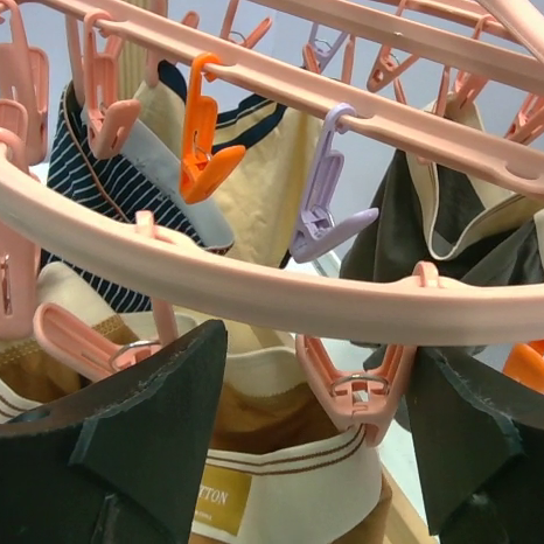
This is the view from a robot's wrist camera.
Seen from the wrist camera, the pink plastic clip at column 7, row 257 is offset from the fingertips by 10 cm left.
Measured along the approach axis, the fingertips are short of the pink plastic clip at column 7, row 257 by 2 cm.
